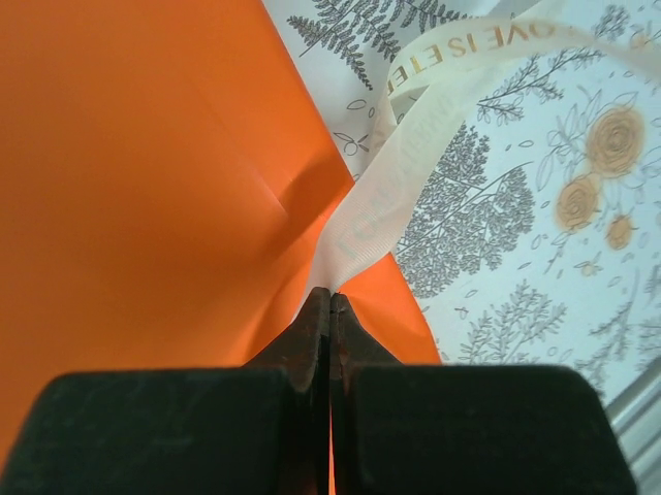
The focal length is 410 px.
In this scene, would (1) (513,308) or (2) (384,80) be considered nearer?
(2) (384,80)

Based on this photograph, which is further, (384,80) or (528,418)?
(384,80)

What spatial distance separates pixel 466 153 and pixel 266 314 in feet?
0.439

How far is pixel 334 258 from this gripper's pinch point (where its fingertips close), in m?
0.016

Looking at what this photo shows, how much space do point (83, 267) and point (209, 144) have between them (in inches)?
3.15

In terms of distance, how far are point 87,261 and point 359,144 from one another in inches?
5.46

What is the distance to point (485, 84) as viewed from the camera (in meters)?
0.208

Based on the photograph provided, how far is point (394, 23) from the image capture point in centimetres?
19.2

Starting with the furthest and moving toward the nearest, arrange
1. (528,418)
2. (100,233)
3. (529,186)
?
(529,186) > (100,233) > (528,418)

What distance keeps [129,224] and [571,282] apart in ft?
0.821

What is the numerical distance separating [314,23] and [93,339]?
181mm

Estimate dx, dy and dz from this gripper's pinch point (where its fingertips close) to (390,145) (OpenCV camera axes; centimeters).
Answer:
(2.7, -6.4, 3.0)

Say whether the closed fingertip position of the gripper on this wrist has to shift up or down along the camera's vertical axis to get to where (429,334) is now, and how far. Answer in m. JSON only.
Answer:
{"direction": "down", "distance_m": 0.029}

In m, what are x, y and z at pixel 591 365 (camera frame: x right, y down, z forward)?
(0.175, 0.077, 0.264)

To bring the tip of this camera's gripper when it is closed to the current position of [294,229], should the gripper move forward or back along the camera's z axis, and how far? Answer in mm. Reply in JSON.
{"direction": "forward", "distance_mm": 47}

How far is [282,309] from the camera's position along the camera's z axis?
0.203 meters

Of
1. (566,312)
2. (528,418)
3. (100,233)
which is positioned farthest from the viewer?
(566,312)

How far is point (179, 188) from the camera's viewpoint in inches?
7.19

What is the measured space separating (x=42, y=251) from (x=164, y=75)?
9.4cm

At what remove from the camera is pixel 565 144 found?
0.226 metres

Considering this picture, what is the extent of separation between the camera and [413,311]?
0.713ft

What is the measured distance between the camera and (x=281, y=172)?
0.621 ft

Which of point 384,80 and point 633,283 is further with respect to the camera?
point 633,283

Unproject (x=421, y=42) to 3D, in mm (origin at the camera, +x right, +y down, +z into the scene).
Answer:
(46, -100, 196)

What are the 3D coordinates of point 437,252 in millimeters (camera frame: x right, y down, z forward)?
(61, 2, 222)

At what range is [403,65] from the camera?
196mm

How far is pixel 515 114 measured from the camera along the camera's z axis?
0.215 meters
